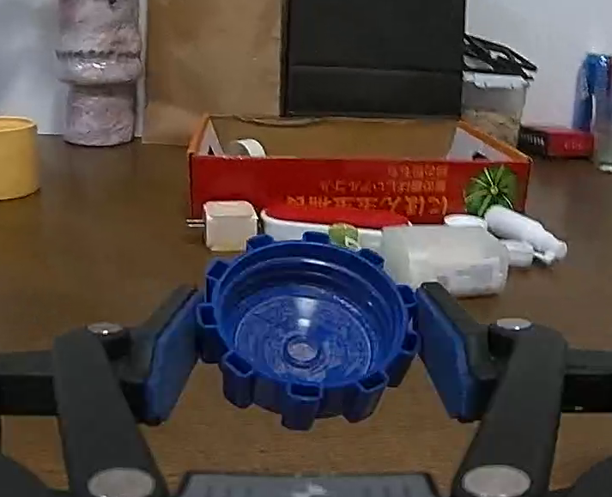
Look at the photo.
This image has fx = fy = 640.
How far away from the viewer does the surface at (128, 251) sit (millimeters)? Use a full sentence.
From the lens, the surface at (128, 251) is about 540 millimeters away.
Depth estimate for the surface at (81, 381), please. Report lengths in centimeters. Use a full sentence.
Seen from the camera, the surface at (81, 381) lies at a depth of 8.8 centimeters.
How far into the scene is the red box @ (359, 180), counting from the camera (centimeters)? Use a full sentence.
The depth of the red box @ (359, 180) is 58.9 centimeters.
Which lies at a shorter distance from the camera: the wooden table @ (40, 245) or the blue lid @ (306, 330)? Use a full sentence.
Of the wooden table @ (40, 245) and the blue lid @ (306, 330), the camera is closer to the blue lid.
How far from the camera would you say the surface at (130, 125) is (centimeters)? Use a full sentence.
The surface at (130, 125) has a depth from the camera of 93.6 centimeters.
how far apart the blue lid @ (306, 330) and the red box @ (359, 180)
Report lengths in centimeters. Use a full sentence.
Measured point to point, the blue lid @ (306, 330) and the red box @ (359, 180) are 44.8 centimeters apart.
